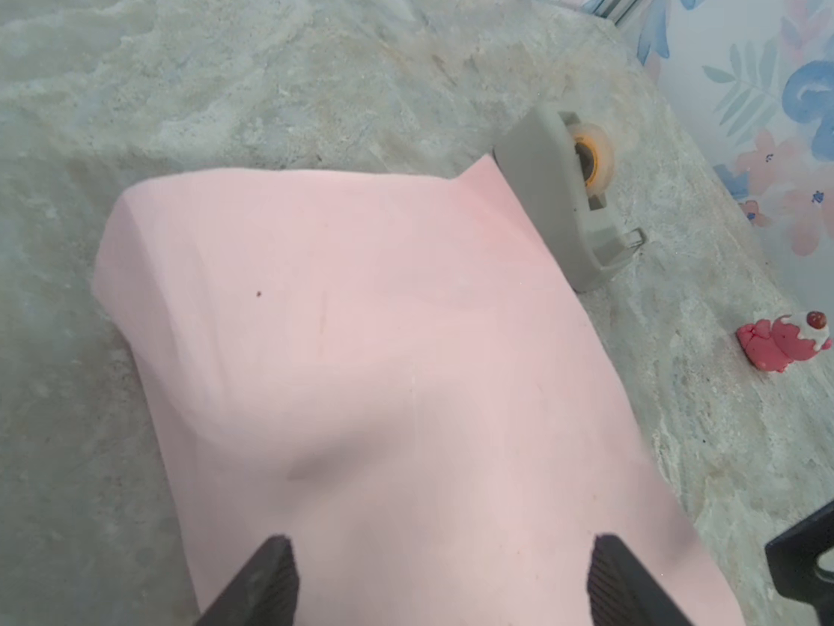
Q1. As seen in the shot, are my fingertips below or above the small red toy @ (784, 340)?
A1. Below

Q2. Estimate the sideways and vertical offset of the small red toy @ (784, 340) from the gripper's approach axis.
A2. Right: 27.3 centimeters / down: 13.9 centimeters

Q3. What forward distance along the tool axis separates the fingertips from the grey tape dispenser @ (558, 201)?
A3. Approx. 25.8 centimeters

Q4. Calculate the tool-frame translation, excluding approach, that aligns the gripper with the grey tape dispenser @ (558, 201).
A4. Right: 7.7 centimeters / down: 2.4 centimeters

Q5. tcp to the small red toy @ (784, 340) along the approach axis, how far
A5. Approx. 27.3 centimeters

